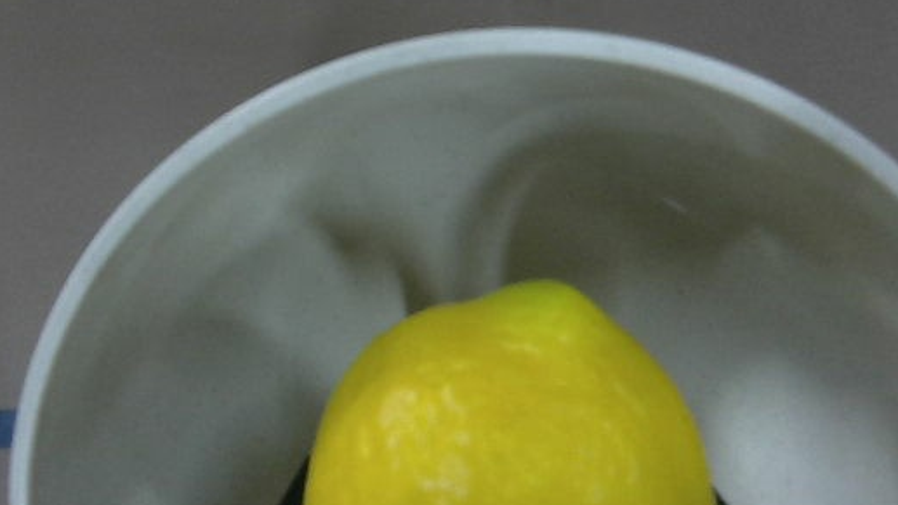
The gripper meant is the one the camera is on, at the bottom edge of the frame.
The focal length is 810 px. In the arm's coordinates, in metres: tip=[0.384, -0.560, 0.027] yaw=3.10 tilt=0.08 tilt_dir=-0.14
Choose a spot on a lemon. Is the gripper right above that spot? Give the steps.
Lemon: at (509, 457)
Where the gripper would land: (492, 430)
Gap right in the image ≈ 0.004 m
Gap up in the image ≈ 0.023 m (measured parallel to the ground, though from here the point appears below the landing spot)
Image right, in the arm's axes = (cos(yaw), sin(yaw)) = (cos(3.10), sin(3.10)) = (-0.999, 0.042)
Image up, in the arm's axes = (-sin(yaw), cos(yaw)) = (-0.042, -0.999)
Move = gap right × image right + gap up × image up = 0.004 × (-0.999, 0.042) + 0.023 × (-0.042, -0.999) = (-0.005, -0.023) m
Target = tip + move = (0.384, -0.560) + (-0.005, -0.023) = (0.379, -0.583) m
Distance to move = √((-0.005)² + (-0.023)²) = 0.024 m
Lined up (within 0.02 m)? 0.024 ≥ 0.02, so no
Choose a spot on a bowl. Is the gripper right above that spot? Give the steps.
Bowl: at (787, 271)
Where the gripper would land: (492, 430)
Gap right in the image ≈ 0.065 m
Gap up in the image ≈ 0.039 m
Image right, in the arm's axes = (cos(yaw), sin(yaw)) = (cos(3.10), sin(3.10)) = (-0.999, 0.042)
Image up, in the arm's axes = (-sin(yaw), cos(yaw)) = (-0.042, -0.999)
Move = gap right × image right + gap up × image up = 0.065 × (-0.999, 0.042) + 0.039 × (-0.042, -0.999) = (-0.067, -0.036) m
Target = tip + move = (0.384, -0.560) + (-0.067, -0.036) = (0.317, -0.596) m
Distance to move = √((-0.067)² + (-0.036)²) = 0.076 m
Lined up (within 0.02 m)? 0.076 ≥ 0.02, so no
